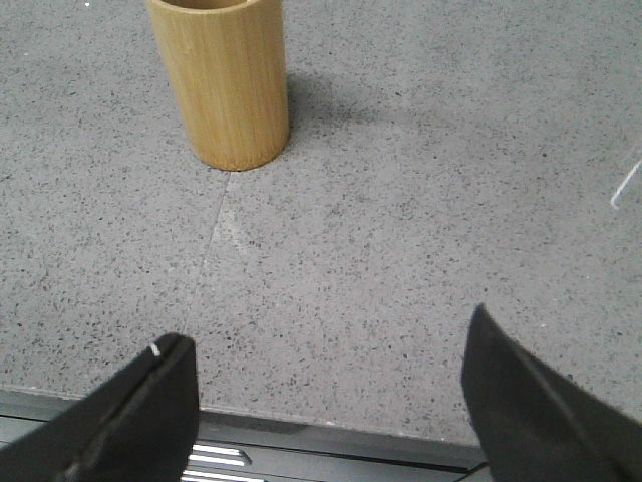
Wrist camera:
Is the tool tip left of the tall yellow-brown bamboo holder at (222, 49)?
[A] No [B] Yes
[A] No
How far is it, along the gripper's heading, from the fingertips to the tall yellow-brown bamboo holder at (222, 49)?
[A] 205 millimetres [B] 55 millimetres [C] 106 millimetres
[A] 205 millimetres
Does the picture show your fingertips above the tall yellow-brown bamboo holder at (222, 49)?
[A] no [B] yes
[A] no
